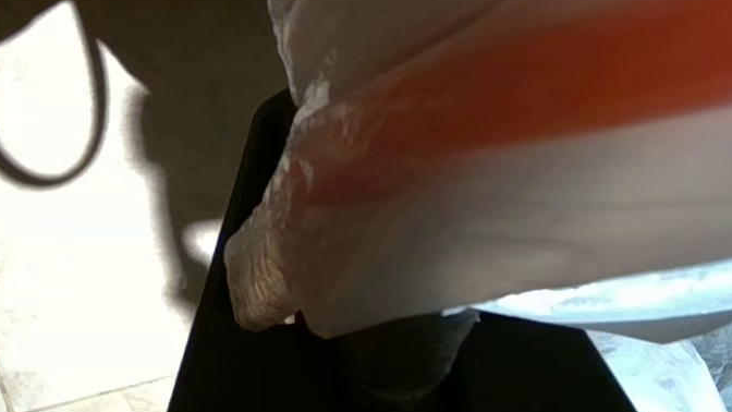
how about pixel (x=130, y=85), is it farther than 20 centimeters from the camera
yep
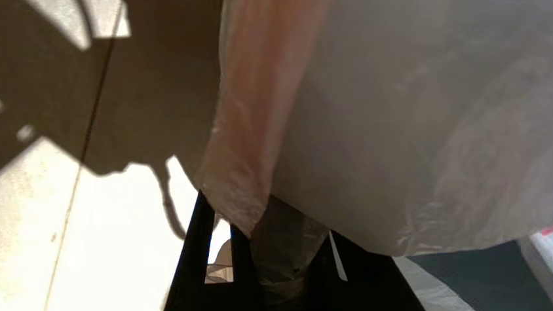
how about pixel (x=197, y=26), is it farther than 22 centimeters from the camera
yep
